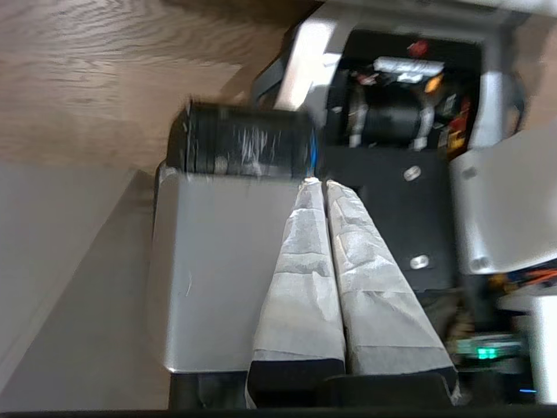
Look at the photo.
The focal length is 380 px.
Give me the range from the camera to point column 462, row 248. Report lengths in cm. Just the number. 39.2
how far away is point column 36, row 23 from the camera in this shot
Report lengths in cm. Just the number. 81.9
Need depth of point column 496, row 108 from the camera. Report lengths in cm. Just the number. 74.0
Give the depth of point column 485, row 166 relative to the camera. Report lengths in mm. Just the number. 391
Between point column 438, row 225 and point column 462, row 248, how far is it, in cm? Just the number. 3.4
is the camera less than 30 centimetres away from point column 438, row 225 No.
